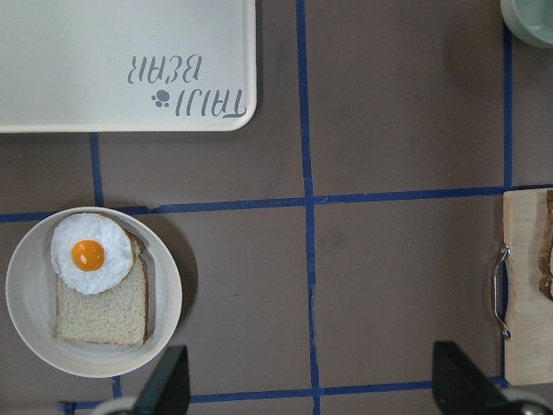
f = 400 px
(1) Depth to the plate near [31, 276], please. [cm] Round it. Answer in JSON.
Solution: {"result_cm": 47}
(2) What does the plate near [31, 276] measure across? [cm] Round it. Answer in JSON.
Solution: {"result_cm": 20}
